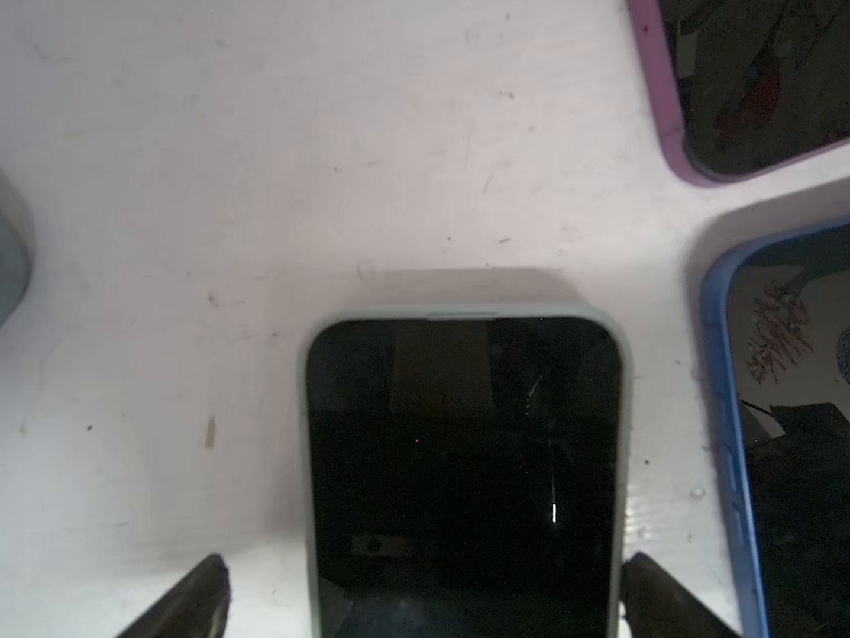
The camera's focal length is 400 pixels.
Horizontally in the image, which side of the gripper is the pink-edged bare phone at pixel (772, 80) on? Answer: Right.
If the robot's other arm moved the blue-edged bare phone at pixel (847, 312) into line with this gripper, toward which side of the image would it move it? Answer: Left.
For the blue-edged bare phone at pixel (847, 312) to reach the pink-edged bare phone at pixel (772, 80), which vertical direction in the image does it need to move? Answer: Up.
